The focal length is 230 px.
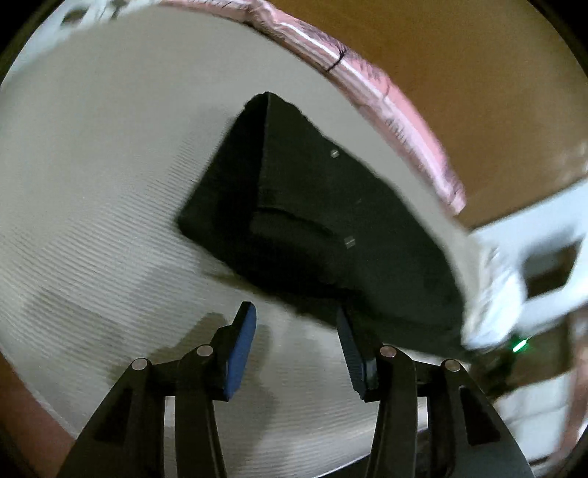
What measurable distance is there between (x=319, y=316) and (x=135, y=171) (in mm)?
176

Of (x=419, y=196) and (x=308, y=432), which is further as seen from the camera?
(x=419, y=196)

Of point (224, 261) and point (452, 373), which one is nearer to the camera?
point (452, 373)

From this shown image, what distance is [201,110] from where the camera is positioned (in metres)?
0.164

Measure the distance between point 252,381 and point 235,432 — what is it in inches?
1.55

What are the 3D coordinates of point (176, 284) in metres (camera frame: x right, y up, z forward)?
(-0.068, -0.021, 0.117)

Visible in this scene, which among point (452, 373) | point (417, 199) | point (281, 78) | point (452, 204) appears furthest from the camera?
point (452, 204)

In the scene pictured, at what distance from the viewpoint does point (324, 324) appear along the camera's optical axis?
18.0 centimetres

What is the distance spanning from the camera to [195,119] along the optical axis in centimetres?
15.8

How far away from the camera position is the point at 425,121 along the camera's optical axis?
58.2cm

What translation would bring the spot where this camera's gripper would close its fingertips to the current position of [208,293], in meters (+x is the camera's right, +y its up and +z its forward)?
(-0.052, 0.007, -0.002)

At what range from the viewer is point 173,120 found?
0.470ft

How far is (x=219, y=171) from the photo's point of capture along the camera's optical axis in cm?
15.1

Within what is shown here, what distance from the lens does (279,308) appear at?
6.20 inches

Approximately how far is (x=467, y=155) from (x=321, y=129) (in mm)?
728

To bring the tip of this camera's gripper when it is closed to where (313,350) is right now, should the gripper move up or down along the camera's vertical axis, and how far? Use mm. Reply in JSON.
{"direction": "down", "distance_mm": 45}

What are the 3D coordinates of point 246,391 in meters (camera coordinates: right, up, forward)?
(-0.031, -0.091, 0.121)

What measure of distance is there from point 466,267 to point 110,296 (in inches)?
49.38

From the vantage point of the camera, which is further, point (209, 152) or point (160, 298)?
point (209, 152)

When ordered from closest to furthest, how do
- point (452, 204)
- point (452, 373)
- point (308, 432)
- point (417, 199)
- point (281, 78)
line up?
point (452, 373) → point (308, 432) → point (281, 78) → point (417, 199) → point (452, 204)

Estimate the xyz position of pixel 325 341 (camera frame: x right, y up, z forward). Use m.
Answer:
(0.026, -0.077, 0.175)

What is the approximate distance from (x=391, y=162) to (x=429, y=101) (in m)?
0.349

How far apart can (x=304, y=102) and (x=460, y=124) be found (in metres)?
0.644

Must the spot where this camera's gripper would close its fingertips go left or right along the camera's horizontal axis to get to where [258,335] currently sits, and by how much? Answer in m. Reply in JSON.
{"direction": "left", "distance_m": 0.024}

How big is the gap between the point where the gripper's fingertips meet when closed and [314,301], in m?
0.052

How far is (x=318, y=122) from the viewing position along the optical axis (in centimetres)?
28.9

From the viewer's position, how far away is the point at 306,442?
0.423ft
